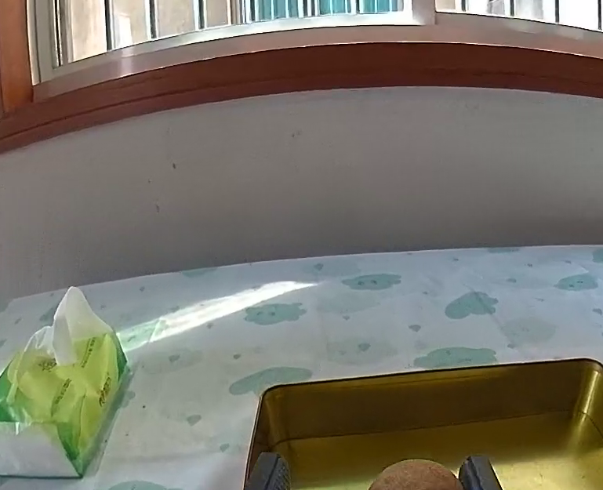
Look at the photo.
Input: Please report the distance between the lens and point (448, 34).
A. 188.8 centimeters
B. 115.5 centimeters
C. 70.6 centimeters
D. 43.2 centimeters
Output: C
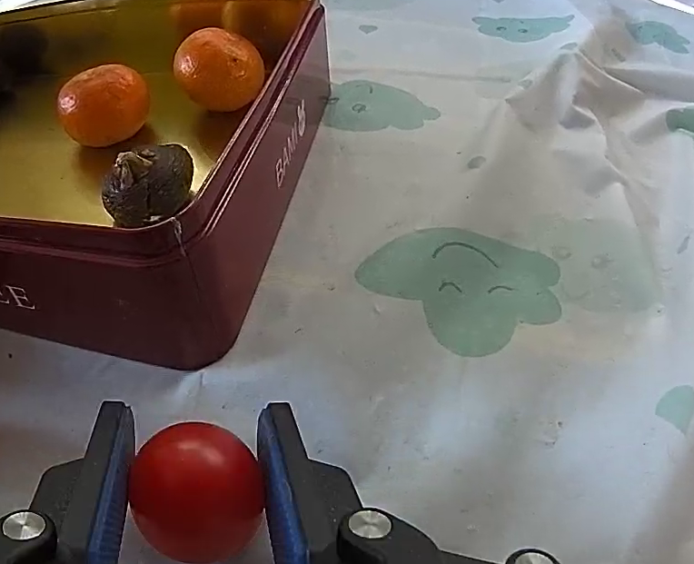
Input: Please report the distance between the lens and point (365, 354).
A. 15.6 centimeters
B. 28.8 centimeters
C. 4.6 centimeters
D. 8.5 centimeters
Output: A
